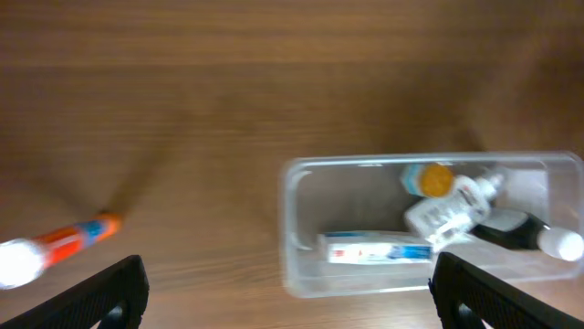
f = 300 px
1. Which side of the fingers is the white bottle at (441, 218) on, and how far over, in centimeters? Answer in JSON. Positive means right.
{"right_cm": 18.2}
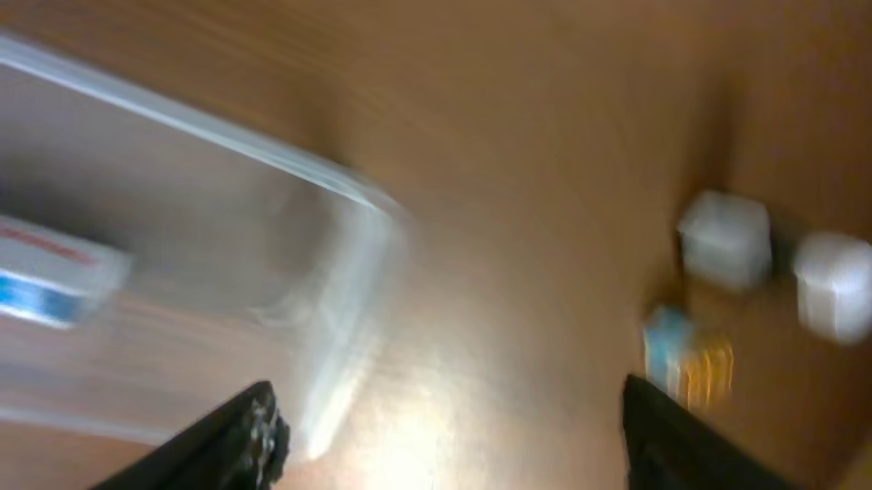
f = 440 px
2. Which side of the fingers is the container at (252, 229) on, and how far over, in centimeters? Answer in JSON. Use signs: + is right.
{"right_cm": -10.7}
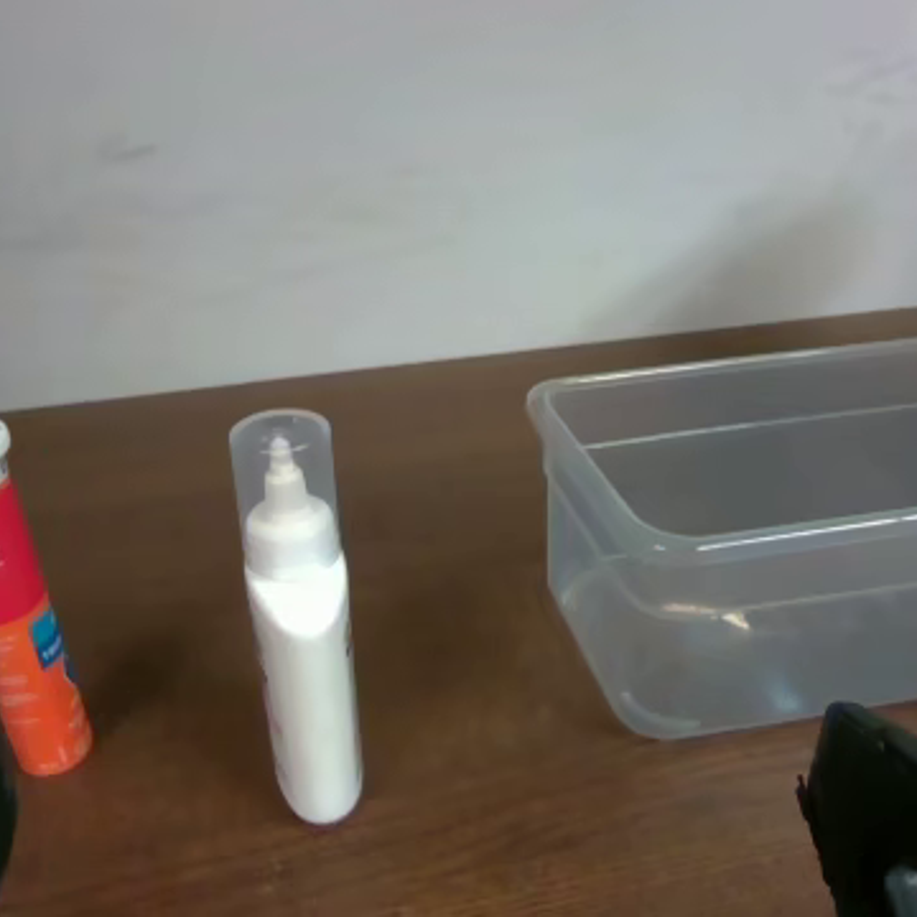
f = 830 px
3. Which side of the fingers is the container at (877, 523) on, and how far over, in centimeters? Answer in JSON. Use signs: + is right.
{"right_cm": 15.0}
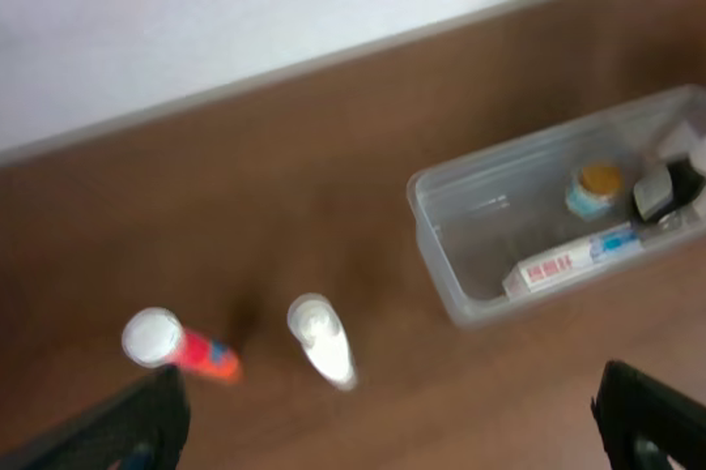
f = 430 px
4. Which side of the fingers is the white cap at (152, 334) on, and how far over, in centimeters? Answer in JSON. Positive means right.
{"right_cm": -16.0}
